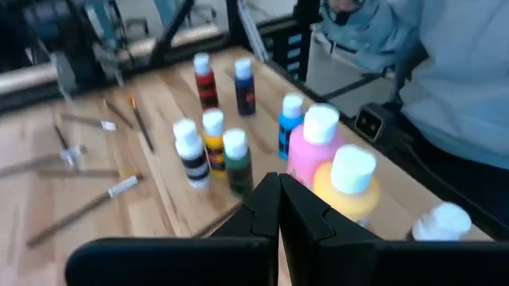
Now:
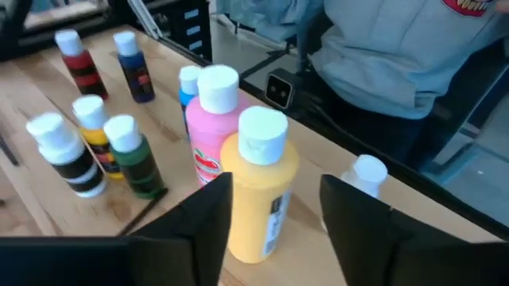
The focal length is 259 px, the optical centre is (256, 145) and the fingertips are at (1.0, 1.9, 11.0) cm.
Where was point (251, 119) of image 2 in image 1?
[346, 156]
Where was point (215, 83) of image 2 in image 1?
[320, 121]
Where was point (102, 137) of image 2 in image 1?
[218, 144]
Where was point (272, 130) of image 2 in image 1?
[362, 168]
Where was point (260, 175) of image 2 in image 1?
[345, 201]
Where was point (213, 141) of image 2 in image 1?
[309, 165]
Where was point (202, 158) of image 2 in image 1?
[295, 176]
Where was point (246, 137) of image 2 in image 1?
[339, 169]
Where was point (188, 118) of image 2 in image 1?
[290, 142]
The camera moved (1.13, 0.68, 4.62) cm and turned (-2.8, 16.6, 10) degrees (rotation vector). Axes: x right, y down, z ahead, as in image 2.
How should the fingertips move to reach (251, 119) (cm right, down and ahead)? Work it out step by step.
Same point in image 1: (346, 156)
Lens distortion: small
With the camera's turn undone = (346, 156) rotated by (2.8, -16.6, -10) degrees = (267, 134)
Parallax in x = 267 - 251 = 16 px
Pixels from centre = 267 - 256 = 11 px
Depth = (focal length * move right - pixels from centre * move ahead) / parallax = (259 * 1.13 - 11 * 4.62) / 16 = (292.67 - 50.82) / 16 = 241.85 / 16 = 15.1 cm
Right of the camera = (x - centre x) * depth / focal length = (251 - 256) * 15.1 / 259 = -0.3 cm
Down from the camera = (y - centre y) * depth / focal length = (119 - 145) * 15.1 / 259 = -1.5 cm
Offset = (right, down, depth) - fingertips = (-0.3, -1.5, 15.1) - (1.0, 1.9, 11.0) = (-1.3, -3.4, 4.1) cm
If I closed now, would that point be between the fingertips? no
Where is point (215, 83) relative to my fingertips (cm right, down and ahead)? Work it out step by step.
Same point in image 1: (320, 121)
Lens distortion: small
With the camera's turn undone = (320, 121) rotated by (2.8, -16.6, -10) degrees = (238, 105)
Parallax in x = 238 - 215 = 23 px
Pixels from centre = 238 - 256 = -18 px
Depth = (focal length * move right - pixels from centre * move ahead) / parallax = (259 * 1.13 - (-18) * 4.62) / 23 = (292.67 - (-83.16)) / 23 = 375.83 / 23 = 16.3 cm
Right of the camera = (x - centre x) * depth / focal length = (215 - 256) * 16.3 / 259 = -2.6 cm
Down from the camera = (y - centre y) * depth / focal length = (83 - 145) * 16.3 / 259 = -3.9 cm
Offset = (right, down, depth) - fingertips = (-2.6, -3.9, 16.3) - (1.0, 1.9, 11.0) = (-3.6, -5.8, 5.3) cm
If I closed now, would that point be between the fingertips? no
